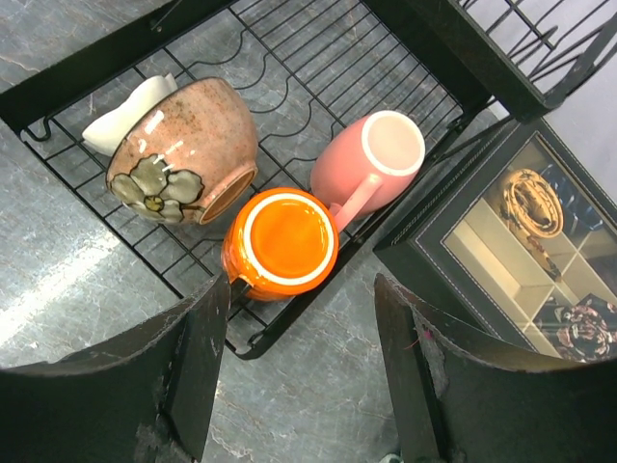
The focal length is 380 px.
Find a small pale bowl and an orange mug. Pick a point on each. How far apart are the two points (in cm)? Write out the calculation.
Small pale bowl: at (130, 107), depth ≈ 29.4 cm
Orange mug: at (284, 242), depth ≈ 28.5 cm
Difference across the image ≈ 16.1 cm
Depth difference = 29.4 − 28.5 = 0.9 cm
Distance = √(difference across the image² + depth difference²) = √(16.1² + 0.9²) = 16.1 cm
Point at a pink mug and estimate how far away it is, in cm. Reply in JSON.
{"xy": [371, 159], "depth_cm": 29.8}
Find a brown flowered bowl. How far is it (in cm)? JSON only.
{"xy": [184, 149], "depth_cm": 25.2}
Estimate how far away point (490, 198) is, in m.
0.41
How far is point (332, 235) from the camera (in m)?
0.29
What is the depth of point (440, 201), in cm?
37.8
